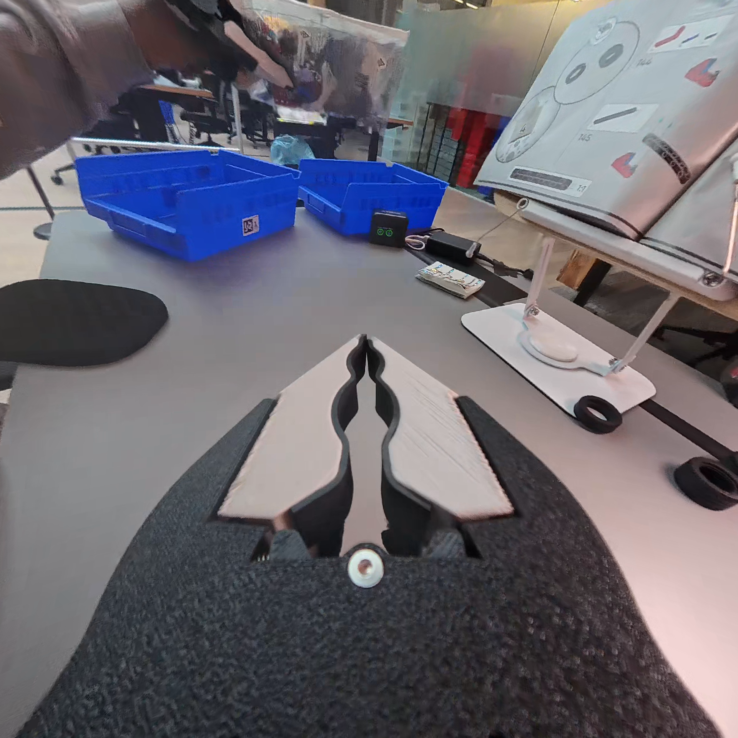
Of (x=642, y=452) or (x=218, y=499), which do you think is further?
(x=642, y=452)

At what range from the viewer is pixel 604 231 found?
11.59 inches

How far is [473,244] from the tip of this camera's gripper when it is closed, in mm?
595

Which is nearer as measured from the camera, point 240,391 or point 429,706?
point 429,706

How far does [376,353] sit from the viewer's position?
121mm

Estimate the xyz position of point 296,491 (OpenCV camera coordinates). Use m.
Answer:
(-0.016, 0.027, 0.068)

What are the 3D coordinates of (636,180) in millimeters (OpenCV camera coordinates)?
(234, -165, 271)

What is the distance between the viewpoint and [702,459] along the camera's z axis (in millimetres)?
291

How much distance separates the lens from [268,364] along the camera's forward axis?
0.34 meters

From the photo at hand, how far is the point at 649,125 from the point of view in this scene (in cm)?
27.2

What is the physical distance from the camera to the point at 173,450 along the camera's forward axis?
0.25m

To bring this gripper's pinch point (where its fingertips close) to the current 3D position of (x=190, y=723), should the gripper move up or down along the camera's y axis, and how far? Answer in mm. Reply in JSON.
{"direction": "down", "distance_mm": 57}

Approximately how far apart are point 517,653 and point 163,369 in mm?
356

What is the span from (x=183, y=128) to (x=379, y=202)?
4298 mm

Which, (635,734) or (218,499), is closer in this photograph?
(635,734)

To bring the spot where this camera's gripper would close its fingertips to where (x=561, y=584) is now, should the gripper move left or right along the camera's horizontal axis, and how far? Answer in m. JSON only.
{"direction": "right", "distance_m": 0.033}

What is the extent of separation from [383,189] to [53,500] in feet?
2.21

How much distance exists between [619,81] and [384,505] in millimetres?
452

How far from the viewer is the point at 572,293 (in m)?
2.32

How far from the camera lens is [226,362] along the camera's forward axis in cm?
33.2

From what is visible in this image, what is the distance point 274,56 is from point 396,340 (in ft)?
1.25

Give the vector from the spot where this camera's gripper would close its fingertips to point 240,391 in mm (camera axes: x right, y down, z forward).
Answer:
(-127, 36, 153)

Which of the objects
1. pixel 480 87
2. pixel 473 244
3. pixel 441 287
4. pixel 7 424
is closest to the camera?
pixel 7 424

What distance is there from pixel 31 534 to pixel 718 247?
0.52 m

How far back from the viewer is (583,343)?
1.496 feet

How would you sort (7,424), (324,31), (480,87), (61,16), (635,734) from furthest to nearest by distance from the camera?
(480,87), (324,31), (61,16), (7,424), (635,734)

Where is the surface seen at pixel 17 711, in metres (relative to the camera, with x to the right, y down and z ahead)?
(-0.163, 0.159, 0.144)
